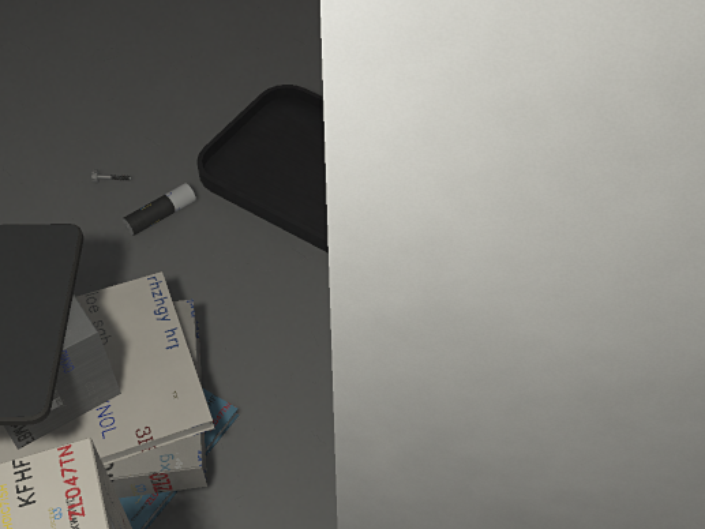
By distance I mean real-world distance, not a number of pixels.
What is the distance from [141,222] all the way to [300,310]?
164mm

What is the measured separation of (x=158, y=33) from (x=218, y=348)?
0.41 meters

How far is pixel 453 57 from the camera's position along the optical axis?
22.9 centimetres

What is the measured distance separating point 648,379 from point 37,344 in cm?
42.8

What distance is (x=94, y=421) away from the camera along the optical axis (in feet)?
2.26

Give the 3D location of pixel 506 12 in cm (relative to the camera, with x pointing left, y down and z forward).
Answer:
(-3.4, -5.6, 21.6)

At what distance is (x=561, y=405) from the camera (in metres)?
0.34

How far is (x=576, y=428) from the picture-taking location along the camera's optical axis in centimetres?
34.7

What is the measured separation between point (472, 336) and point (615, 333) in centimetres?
4.6

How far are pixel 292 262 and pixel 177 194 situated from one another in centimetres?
12.2

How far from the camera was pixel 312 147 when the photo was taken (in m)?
0.93

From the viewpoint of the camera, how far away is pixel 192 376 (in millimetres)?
711

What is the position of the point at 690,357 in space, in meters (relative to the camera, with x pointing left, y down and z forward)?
(-0.105, 0.029, 0.299)

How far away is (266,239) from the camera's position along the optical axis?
860mm

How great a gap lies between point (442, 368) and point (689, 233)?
0.354 feet

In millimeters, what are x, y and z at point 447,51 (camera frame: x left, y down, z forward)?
(-22, -50, 228)

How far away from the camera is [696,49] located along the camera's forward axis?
21.2cm

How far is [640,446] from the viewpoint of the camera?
34.7 centimetres
